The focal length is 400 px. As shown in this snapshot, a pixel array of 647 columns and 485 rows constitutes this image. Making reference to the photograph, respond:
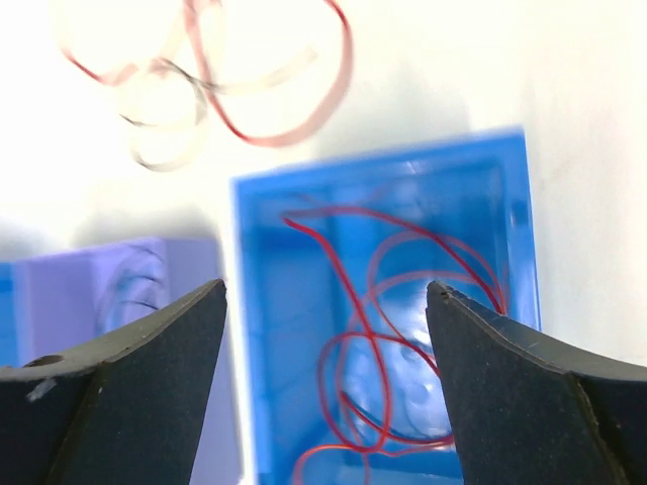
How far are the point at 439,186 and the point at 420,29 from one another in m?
0.121

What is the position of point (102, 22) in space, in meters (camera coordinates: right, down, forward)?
(-0.242, -0.239, 0.420)

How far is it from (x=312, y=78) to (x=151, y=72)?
0.181 meters

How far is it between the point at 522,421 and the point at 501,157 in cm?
12.7

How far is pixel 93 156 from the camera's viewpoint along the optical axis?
0.424 m

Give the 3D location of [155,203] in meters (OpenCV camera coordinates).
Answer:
(-0.172, -0.041, 0.392)

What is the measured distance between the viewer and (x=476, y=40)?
28.1cm

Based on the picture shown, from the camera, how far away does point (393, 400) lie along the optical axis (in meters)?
0.301

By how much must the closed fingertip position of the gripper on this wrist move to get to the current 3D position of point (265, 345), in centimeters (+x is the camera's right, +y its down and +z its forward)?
(-3.5, 4.1, 7.8)

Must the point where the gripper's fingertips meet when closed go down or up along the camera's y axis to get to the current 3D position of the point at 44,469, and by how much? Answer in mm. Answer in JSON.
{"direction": "down", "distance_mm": 17}

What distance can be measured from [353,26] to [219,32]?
5.18 inches

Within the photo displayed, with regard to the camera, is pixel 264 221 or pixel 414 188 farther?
pixel 414 188

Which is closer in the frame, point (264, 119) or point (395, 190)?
point (395, 190)

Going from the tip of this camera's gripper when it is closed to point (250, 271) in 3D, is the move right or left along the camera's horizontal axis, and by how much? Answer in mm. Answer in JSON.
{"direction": "left", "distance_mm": 43}

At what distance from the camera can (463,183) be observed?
10.99 inches

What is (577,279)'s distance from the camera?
0.258 m

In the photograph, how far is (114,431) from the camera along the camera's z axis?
72mm

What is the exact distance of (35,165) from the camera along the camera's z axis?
18.09 inches

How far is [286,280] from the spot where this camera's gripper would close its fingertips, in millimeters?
110

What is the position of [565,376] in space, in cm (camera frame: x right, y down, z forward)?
(3.8, 2.1, 6.3)

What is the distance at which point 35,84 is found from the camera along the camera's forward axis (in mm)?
460

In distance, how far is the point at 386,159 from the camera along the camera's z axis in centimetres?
19.5

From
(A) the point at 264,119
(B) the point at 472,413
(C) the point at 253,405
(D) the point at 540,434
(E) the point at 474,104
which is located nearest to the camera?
(D) the point at 540,434

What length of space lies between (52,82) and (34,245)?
19.0cm

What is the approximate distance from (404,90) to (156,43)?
0.859ft

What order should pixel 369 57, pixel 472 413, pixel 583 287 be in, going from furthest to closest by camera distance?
1. pixel 369 57
2. pixel 583 287
3. pixel 472 413

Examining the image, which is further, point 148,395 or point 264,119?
point 264,119
